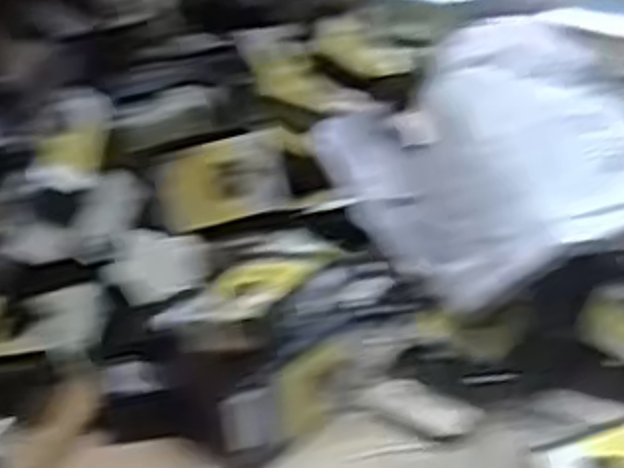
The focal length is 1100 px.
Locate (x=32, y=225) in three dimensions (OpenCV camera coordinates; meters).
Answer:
(-0.135, -0.004, 0.524)

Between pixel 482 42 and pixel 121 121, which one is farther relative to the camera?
pixel 482 42

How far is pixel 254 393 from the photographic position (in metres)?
0.516

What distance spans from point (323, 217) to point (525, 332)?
13.1 cm

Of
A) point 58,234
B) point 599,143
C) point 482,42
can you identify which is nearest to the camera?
point 58,234

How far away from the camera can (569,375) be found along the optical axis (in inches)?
23.30

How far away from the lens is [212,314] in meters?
0.517

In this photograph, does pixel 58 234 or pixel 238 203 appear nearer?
pixel 58 234

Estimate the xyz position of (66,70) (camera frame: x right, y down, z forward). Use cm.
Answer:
(-13.2, -8.8, 57.9)

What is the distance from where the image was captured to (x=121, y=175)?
57.0 cm

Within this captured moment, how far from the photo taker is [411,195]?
2.086 feet

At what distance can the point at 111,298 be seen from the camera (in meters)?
0.552

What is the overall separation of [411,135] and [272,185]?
0.112m

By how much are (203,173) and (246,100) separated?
0.072m

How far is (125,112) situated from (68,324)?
126 mm

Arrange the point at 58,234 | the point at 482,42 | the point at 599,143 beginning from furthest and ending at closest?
the point at 482,42
the point at 599,143
the point at 58,234

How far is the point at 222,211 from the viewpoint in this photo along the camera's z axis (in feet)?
2.009

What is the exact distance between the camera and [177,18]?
2.161ft

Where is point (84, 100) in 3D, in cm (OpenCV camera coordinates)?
(-12.2, -7.2, 57.9)

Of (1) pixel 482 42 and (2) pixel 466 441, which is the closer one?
(2) pixel 466 441

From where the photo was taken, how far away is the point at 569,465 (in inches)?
20.64

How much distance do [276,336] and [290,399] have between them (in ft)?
0.117

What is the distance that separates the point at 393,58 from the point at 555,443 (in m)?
0.323
